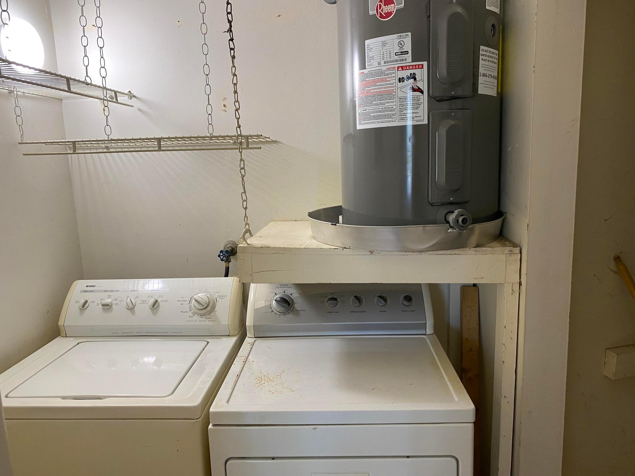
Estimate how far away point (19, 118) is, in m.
1.634
